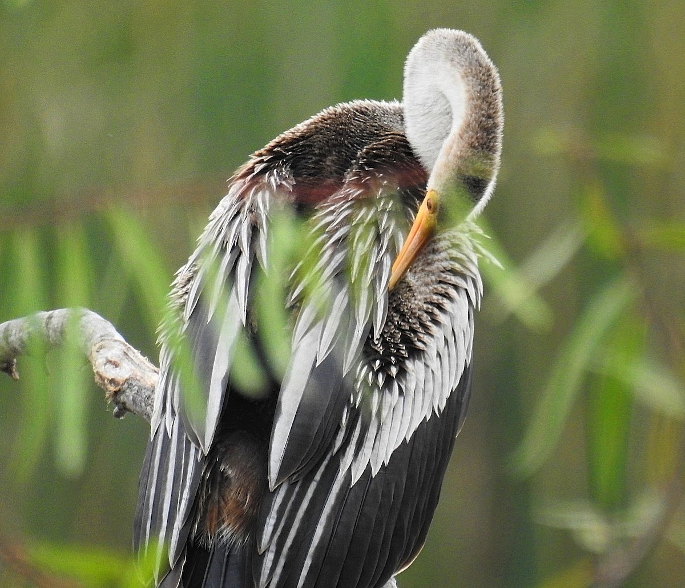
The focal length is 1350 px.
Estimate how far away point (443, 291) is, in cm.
93.5
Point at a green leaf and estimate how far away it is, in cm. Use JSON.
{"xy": [35, 354], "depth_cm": 68.5}
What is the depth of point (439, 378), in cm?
92.4
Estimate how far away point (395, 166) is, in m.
0.976
